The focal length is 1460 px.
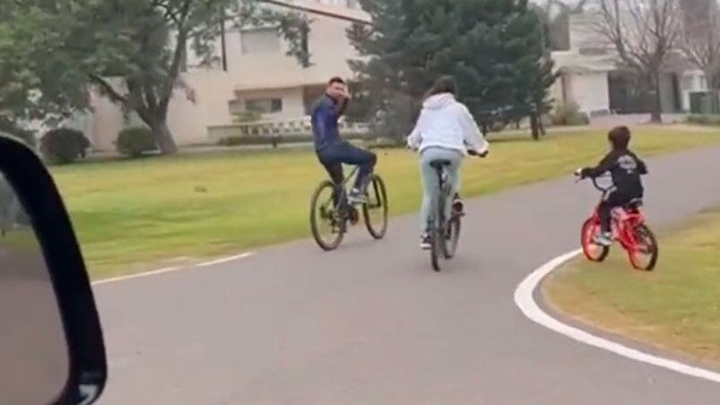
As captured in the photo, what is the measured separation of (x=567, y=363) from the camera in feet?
27.4

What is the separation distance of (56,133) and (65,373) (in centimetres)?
5480

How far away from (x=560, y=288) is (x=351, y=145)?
14.2 feet

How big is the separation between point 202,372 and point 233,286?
3997mm

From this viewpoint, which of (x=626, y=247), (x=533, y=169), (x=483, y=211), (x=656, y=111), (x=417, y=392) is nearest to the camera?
(x=417, y=392)

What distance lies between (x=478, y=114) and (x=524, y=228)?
34524mm

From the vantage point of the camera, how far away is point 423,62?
5122cm

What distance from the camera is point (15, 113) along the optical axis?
37625mm

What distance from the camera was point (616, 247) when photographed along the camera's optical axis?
14250 millimetres

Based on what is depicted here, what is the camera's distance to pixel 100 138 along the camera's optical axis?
65.2 metres

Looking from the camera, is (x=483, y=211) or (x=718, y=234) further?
(x=483, y=211)

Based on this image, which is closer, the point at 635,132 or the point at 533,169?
the point at 533,169

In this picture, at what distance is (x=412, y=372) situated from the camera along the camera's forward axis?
8.25 metres

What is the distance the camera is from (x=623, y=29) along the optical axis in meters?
71.1

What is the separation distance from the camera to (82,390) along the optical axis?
2.84 metres

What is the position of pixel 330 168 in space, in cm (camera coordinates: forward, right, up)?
(1522, -31, 36)

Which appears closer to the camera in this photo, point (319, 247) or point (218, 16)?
point (319, 247)

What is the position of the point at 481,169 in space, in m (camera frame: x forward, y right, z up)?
(31.66, 2.65, 0.71)

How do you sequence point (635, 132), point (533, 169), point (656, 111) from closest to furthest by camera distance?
point (533, 169)
point (635, 132)
point (656, 111)

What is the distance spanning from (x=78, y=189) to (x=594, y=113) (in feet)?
152

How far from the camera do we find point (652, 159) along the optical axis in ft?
107

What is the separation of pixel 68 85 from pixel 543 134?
689 inches

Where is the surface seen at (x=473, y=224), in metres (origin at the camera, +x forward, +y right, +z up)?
(17.81, 1.39, -0.27)
